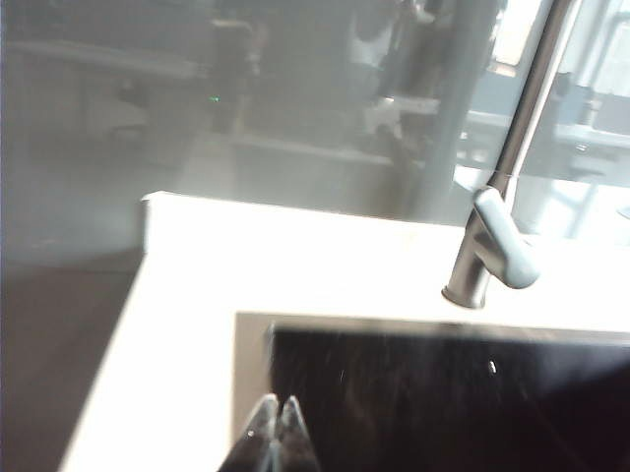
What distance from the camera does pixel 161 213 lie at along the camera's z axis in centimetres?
46.5

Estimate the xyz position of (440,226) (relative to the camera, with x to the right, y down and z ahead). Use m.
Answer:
(0.143, -0.013, 0.546)

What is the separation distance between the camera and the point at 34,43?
0.397 meters

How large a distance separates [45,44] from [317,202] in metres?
0.296

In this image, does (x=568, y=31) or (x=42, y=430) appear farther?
(x=42, y=430)

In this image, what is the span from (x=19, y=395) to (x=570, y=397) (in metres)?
0.606

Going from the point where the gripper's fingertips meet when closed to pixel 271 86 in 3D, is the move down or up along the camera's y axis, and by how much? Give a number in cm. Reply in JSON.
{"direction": "up", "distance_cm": 19.0}

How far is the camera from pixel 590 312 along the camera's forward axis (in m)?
0.507

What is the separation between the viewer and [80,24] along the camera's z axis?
39.9 centimetres

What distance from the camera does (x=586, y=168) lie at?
0.559 m

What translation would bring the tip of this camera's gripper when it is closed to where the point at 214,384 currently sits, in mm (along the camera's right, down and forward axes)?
(-67, 65, 217)

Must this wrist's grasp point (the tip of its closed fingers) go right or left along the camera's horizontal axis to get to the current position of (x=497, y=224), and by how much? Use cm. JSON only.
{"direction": "right", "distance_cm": 16.2}

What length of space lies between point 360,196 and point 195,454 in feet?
1.087

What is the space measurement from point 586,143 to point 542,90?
173 mm

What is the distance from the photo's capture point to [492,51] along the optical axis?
1.568 feet

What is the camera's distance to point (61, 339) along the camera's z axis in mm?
506

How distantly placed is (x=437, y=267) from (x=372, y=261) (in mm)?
79

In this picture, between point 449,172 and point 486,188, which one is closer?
point 486,188

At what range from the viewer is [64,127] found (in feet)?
1.401

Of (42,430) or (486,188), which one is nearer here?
(486,188)

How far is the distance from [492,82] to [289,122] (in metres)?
0.227

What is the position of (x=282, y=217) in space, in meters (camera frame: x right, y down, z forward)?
(-0.046, -0.022, 0.499)

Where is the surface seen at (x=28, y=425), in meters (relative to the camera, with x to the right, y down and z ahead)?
(-0.354, 0.226, 0.535)

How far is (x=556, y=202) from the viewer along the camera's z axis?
569 millimetres

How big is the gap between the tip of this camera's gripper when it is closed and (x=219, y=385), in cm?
23.5
